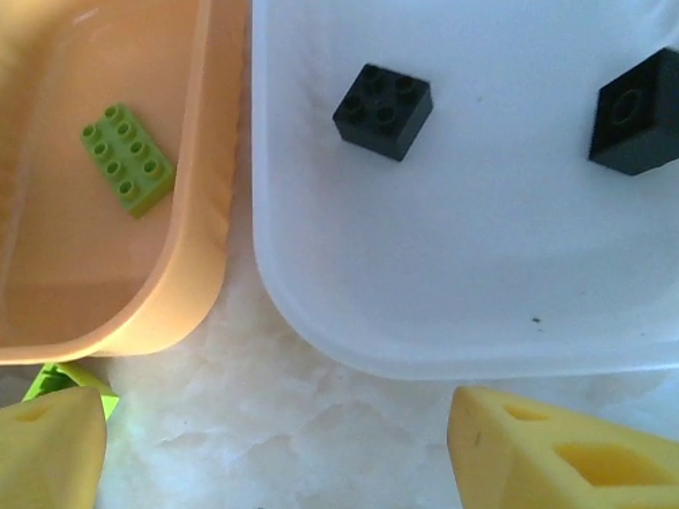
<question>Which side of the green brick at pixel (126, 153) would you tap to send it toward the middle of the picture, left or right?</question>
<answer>left</answer>
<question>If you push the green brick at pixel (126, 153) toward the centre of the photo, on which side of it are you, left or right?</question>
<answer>left</answer>
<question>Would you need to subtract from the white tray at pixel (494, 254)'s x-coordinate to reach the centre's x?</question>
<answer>yes</answer>
